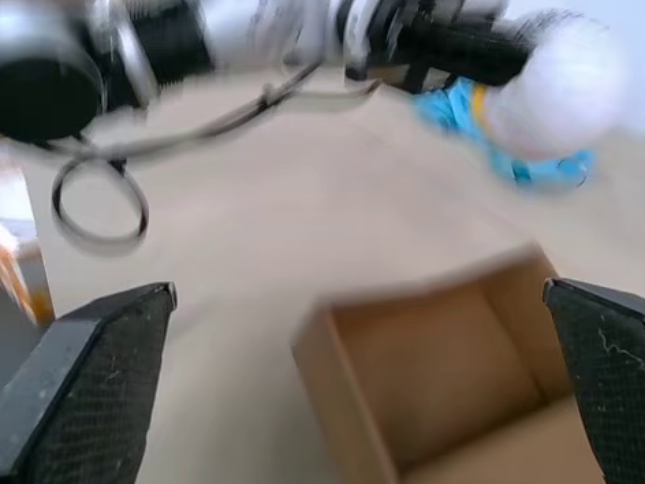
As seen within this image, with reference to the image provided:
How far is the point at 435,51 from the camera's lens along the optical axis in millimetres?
293

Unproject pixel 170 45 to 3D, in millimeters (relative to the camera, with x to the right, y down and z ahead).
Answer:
(-85, -109, 305)

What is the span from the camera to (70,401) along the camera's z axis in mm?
63

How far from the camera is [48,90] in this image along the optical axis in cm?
28.2

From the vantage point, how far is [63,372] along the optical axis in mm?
65

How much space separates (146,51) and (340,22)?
0.359ft

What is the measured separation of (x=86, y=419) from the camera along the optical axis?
6.6 centimetres

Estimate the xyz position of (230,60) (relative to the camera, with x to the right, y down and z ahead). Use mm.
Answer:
(-54, -106, 319)

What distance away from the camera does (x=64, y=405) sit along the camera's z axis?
62 millimetres

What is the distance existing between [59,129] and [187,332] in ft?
0.499

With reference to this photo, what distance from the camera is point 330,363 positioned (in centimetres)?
26.3

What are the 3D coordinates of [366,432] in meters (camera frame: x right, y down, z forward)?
(0.019, 0.082, 0.230)

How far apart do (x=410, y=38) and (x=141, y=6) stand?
0.151m

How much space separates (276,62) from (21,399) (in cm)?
29.5

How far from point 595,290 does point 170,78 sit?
0.284 meters

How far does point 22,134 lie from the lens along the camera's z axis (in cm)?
29.2

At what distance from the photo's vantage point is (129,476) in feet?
0.261
